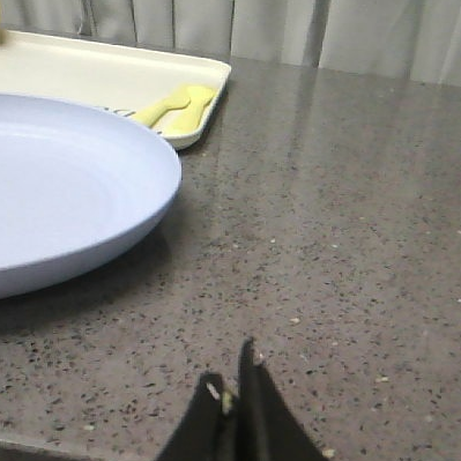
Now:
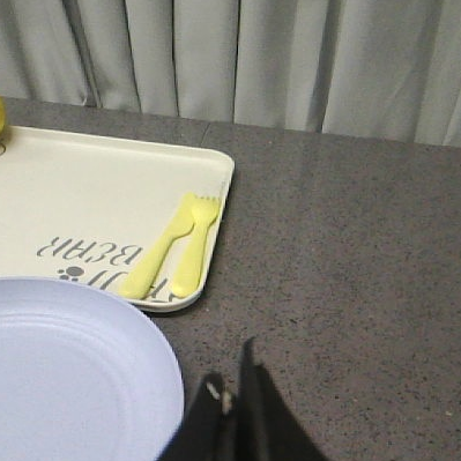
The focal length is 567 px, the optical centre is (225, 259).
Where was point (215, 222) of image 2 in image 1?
[210, 103]
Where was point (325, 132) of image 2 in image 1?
[321, 67]
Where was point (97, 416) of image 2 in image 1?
[83, 206]
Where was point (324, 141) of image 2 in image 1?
[320, 74]
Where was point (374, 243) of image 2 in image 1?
[374, 132]
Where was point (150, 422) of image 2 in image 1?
[142, 204]
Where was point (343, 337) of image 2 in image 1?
[345, 182]
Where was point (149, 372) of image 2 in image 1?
[142, 171]
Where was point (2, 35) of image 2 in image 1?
out of view
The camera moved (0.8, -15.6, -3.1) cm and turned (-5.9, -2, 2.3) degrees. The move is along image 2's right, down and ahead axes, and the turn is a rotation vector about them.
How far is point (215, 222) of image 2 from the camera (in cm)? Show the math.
In image 1: (210, 103)
Lens distortion: small
With the camera's turn undone = (210, 103) rotated by (5.9, 2, -2.3) degrees = (222, 39)
Shift in y = 39 − 222 = -183 px
Pixels from centre = 39 − 259 = -220 px
Depth = (focal length × move down − pixels from centre × move ahead) / shift = (567 × (-15.6) − (-220) × (-3.1)) / (-183) = (-8845.2 − 682) / (-183) = -9527.2 / (-183) = 52.1 cm
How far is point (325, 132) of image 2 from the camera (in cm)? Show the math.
In image 1: (321, 67)
Lens distortion: small
With the camera's turn undone = (321, 67) rotated by (5.9, 2, -2.3) degrees = (337, -7)
Shift in y = -7 − 132 = -139 px
Pixels from centre = -7 − 259 = -266 px
Depth = (focal length × move down − pixels from centre × move ahead) / shift = (567 × (-15.6) − (-266) × (-3.1)) / (-139) = (-8845.2 − 824.6) / (-139) = -9669.8 / (-139) = 69.6 cm
